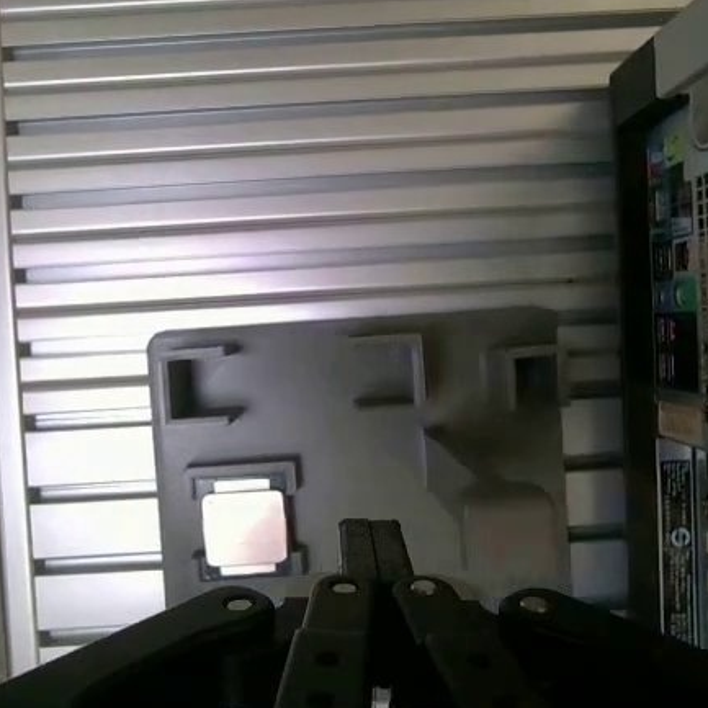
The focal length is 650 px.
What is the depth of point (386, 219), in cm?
34.2
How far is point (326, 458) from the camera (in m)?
0.338
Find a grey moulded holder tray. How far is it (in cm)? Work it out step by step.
Pixel: (417, 421)
Edge pixels: (158, 478), (561, 449)
Span in pixels = sqrt((561 - 158)^2 + (478 - 449)^2) = 404 px
Physical span ≈ 21.3 cm
Distance = focal length * physical span / span in pixels = 650 * 21.3 / 404 = 34.3 cm
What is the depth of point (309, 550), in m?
0.338
